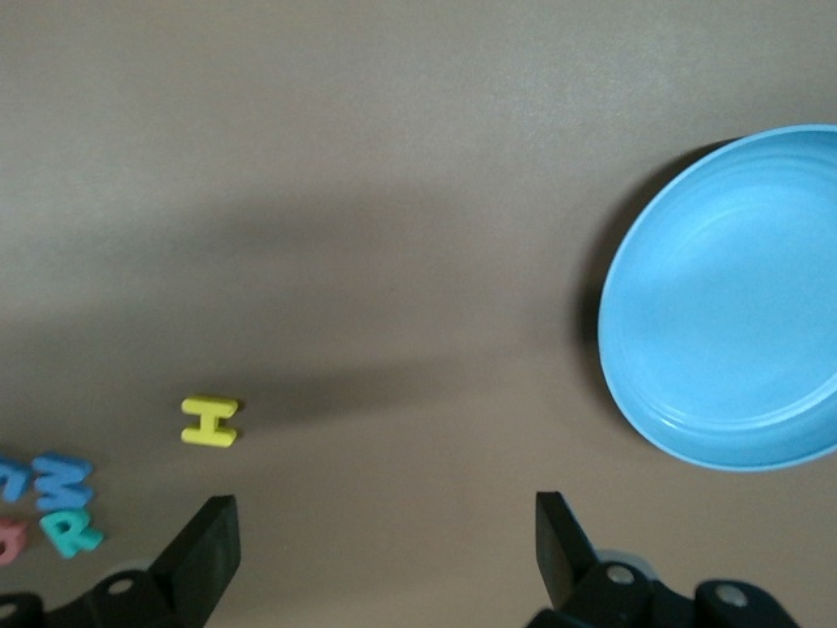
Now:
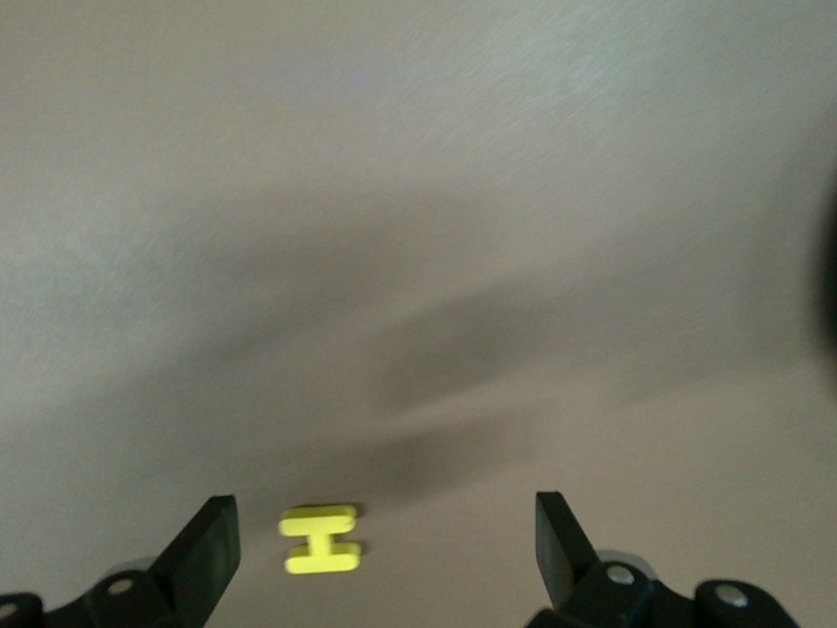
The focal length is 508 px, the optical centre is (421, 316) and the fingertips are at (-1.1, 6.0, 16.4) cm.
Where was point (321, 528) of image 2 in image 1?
[211, 411]
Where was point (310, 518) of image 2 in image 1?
[205, 402]
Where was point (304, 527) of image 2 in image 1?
[198, 408]
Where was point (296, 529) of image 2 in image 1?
[192, 408]
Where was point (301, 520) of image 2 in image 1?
[198, 402]
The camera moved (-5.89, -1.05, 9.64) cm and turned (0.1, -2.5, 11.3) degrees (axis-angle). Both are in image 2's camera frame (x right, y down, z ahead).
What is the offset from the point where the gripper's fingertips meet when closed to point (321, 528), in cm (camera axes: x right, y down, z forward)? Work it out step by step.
In image 1: (211, 411)
Lens distortion: small
With the camera's turn undone = (211, 411) rotated by (-0.1, 2.5, -11.3) degrees = (259, 447)
Parallax in y = 447 − 528 = -81 px
Pixels from centre = 447 − 316 = 131 px
Depth = (focal length × move down − pixels from centre × move ahead) ÷ parallax = (508 × (-1.05) − 131 × 9.64) ÷ (-81) = (-533.4 − 1262.84) ÷ (-81) = -1796.24 ÷ (-81) = 22.2 cm
Right of the camera = (x − centre x) × depth ÷ focal length = (321 − 421) × 22.2 ÷ 508 = -4.4 cm
Down from the camera = (y − centre y) × depth ÷ focal length = (528 − 316) × 22.2 ÷ 508 = 9.3 cm
From the fingertips = (right, down, depth) − fingertips = (-4.4, 9.3, 22.2) − (-1.1, 6.0, 16.4) = (-3.3, 3.3, 5.8) cm
Would closing now pinch that exact spot? no
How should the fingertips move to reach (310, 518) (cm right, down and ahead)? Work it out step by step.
In image 1: (205, 402)
Lens distortion: small
With the camera's turn undone = (205, 402) rotated by (-0.1, 2.5, -11.3) degrees = (251, 439)
Parallax in y = 439 − 518 = -79 px
Pixels from centre = 439 − 316 = 123 px
Depth = (focal length × move down − pixels from centre × move ahead) ÷ parallax = (508 × (-1.05) − 123 × 9.64) ÷ (-79) = (-533.4 − 1185.72) ÷ (-79) = -1719.12 ÷ (-79) = 21.8 cm
Right of the camera = (x − centre x) × depth ÷ focal length = (310 − 421) × 21.8 ÷ 508 = -4.8 cm
Down from the camera = (y − centre y) × depth ÷ focal length = (518 − 316) × 21.8 ÷ 508 = 8.7 cm
From the fingertips = (right, down, depth) − fingertips = (-4.8, 8.7, 21.8) − (-1.1, 6.0, 16.4) = (-3.7, 2.7, 5.4) cm
Would closing now pinch that exact spot? no
